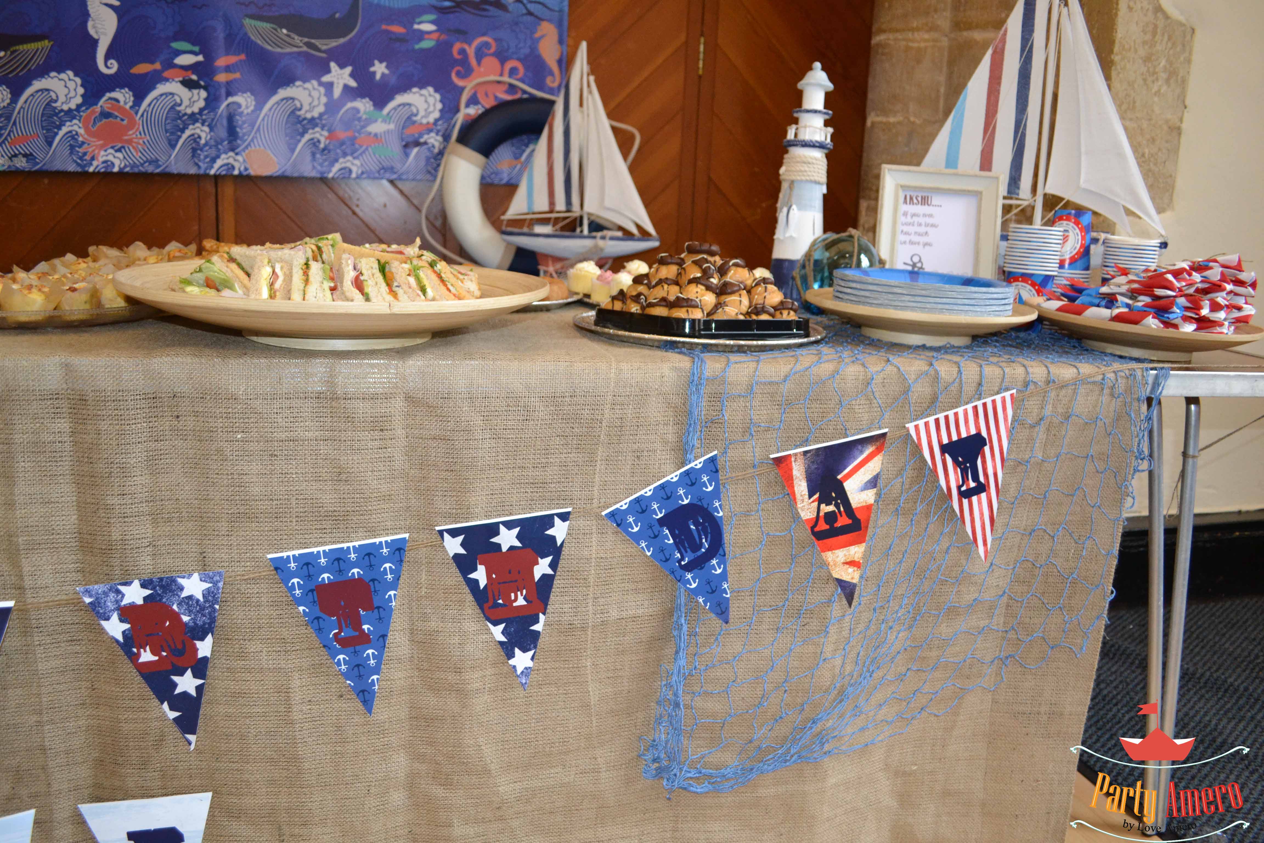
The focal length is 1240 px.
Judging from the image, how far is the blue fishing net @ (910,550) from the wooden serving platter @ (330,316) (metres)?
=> 0.880 metres
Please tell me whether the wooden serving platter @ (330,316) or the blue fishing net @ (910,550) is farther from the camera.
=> the blue fishing net
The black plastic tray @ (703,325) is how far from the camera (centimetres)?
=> 169.2 centimetres
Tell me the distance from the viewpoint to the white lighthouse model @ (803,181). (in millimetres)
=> 2040 millimetres
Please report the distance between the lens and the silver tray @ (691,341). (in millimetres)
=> 1686 millimetres
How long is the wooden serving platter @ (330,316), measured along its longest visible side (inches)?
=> 20.8 inches
